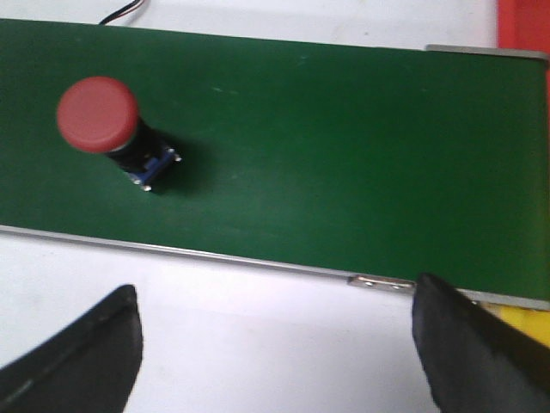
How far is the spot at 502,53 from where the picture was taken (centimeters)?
27.0 centimeters

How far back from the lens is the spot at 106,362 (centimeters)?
9.3 centimeters

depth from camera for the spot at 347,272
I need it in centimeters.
24.8 centimeters

